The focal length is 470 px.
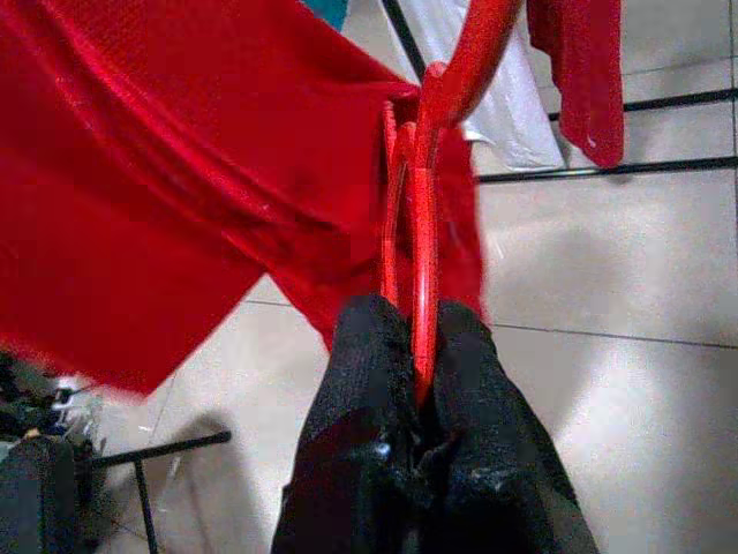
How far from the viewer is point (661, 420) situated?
24.83 inches

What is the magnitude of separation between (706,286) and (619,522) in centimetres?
34.7

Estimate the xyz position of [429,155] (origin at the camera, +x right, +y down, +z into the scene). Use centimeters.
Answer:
(1.0, -1.9, 7.8)

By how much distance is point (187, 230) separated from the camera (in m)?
0.14

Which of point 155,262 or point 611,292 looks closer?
point 155,262

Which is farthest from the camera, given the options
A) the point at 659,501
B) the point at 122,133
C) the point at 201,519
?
the point at 201,519

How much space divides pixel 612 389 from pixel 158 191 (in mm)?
707

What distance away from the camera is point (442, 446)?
0.06 metres

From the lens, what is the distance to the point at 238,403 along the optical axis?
0.97 meters

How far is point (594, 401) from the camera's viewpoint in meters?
0.68

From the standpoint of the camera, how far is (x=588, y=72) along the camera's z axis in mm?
515

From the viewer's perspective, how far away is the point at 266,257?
15.3 cm

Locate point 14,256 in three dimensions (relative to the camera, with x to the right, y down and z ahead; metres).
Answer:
(-0.091, -0.004, 0.119)

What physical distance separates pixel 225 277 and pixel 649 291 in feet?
2.35

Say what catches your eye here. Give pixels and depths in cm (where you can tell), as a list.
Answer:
- hanger (421, 278)
- red garment (174, 186): 13.3 cm

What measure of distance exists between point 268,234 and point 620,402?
2.215 feet

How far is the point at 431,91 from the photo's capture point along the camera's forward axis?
0.07 m

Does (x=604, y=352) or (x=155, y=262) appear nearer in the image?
(x=155, y=262)
